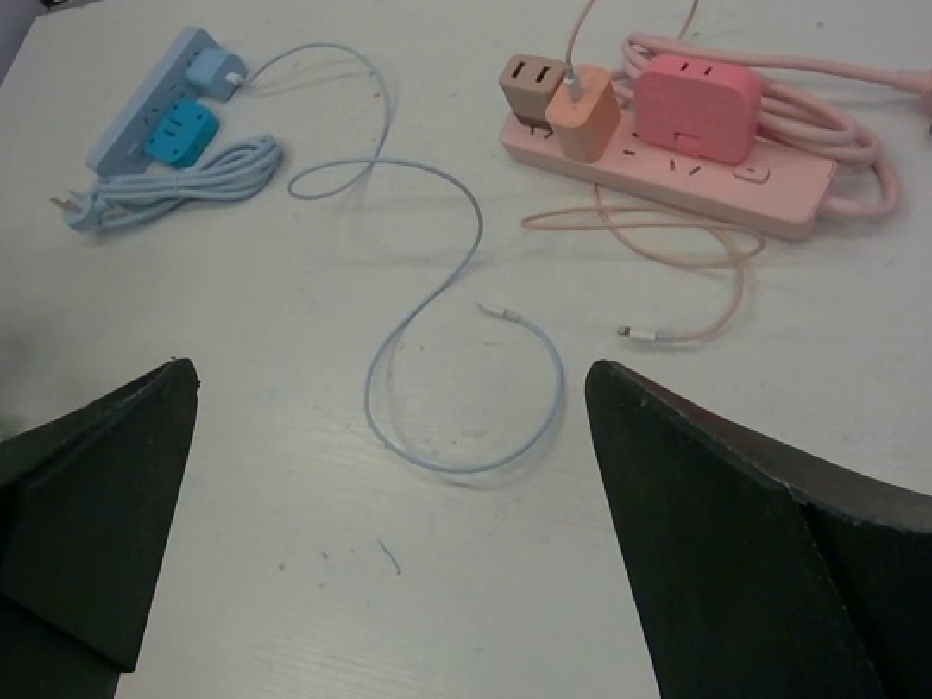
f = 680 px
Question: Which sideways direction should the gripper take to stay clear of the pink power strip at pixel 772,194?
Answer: Left.

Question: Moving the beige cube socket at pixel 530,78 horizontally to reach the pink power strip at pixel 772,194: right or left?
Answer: Right.

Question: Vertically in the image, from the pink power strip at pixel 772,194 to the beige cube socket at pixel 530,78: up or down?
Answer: Up.

